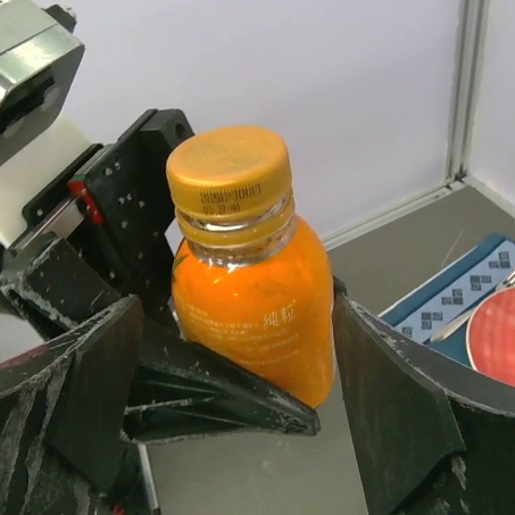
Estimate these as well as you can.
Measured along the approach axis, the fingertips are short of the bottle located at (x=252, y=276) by 0.5 cm.
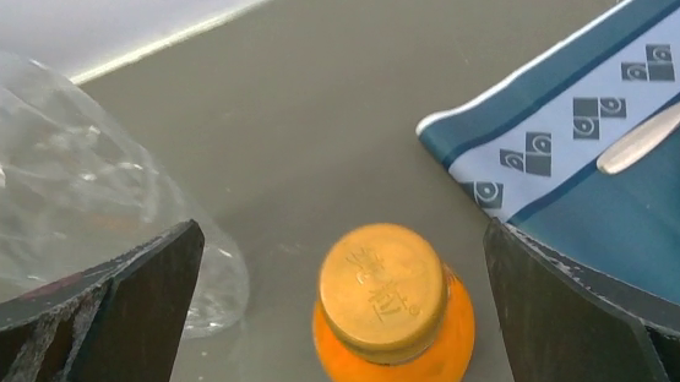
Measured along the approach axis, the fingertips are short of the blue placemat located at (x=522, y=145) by 11.5 cm.
